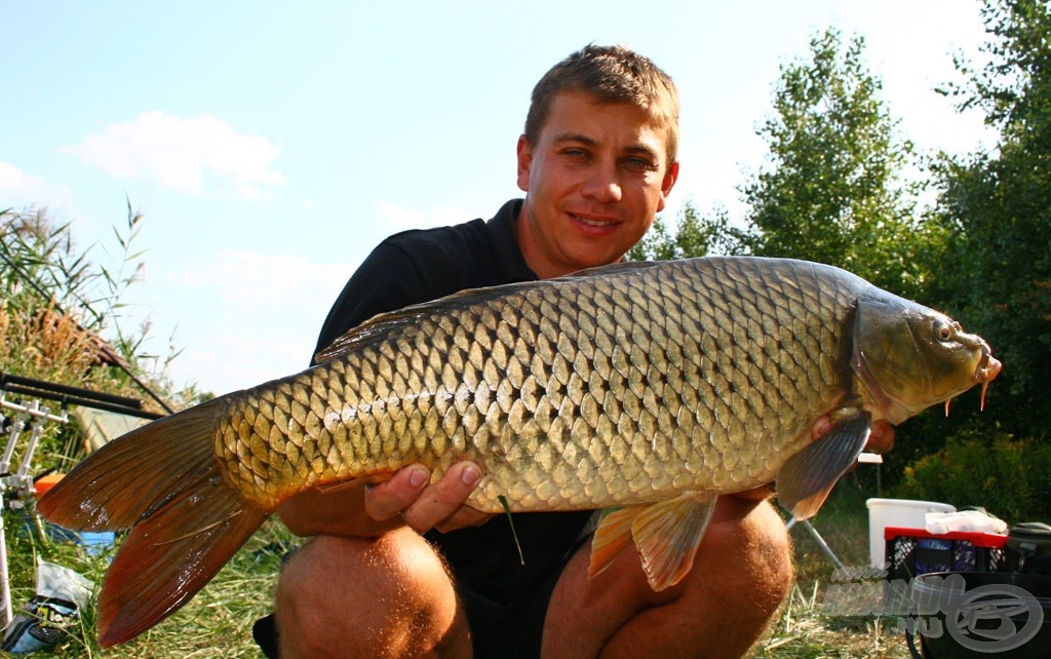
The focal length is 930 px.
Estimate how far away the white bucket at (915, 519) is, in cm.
405.1
